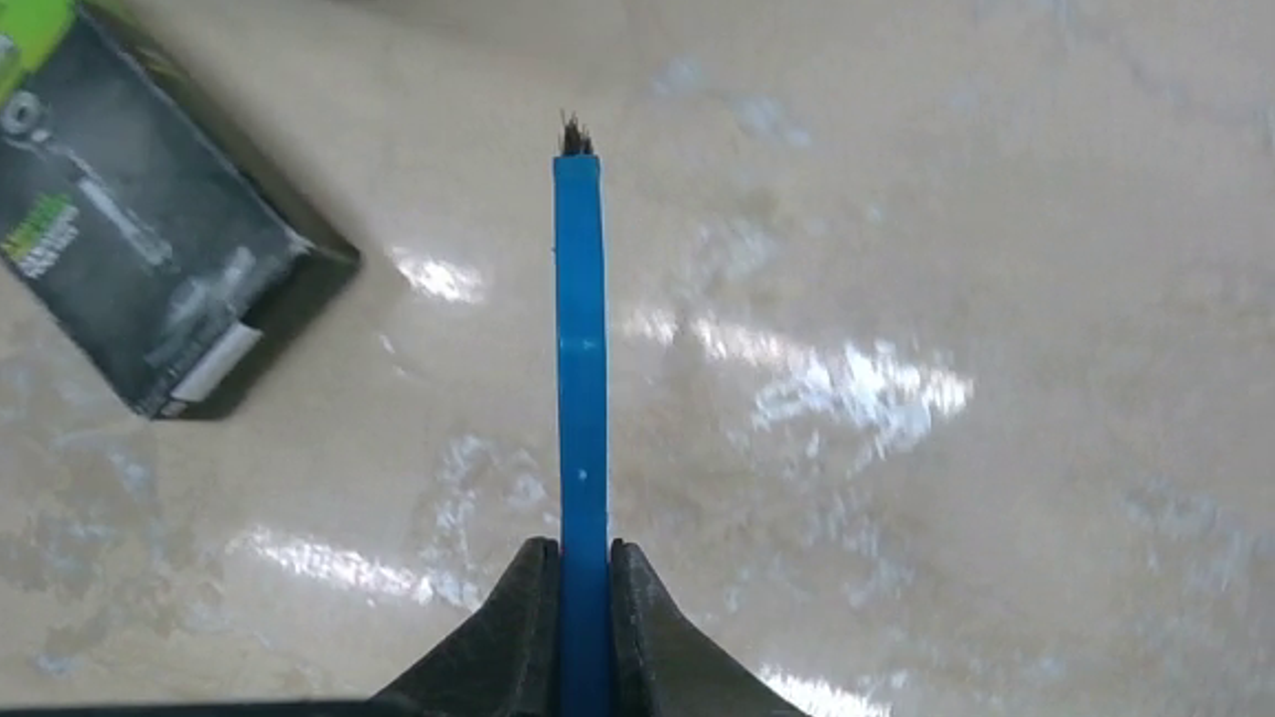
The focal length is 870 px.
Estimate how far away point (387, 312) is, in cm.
37.3
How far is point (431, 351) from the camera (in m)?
0.370
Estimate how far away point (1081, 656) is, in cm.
33.3
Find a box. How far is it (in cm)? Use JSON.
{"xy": [115, 199], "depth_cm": 33.5}
